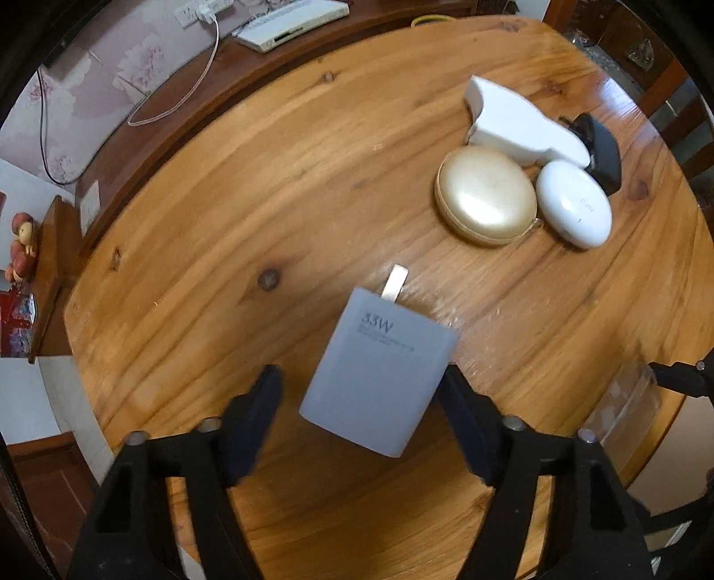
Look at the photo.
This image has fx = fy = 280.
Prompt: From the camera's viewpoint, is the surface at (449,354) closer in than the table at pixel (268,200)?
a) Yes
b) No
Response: a

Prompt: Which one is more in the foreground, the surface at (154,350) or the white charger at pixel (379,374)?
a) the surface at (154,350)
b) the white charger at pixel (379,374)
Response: b

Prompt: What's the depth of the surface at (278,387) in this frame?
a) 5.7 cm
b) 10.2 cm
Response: b

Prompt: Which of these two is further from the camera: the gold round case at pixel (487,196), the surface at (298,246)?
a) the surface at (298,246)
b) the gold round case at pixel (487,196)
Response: a

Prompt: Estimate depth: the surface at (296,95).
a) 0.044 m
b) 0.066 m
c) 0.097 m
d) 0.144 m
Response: d

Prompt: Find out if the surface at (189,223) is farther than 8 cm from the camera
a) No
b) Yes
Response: b

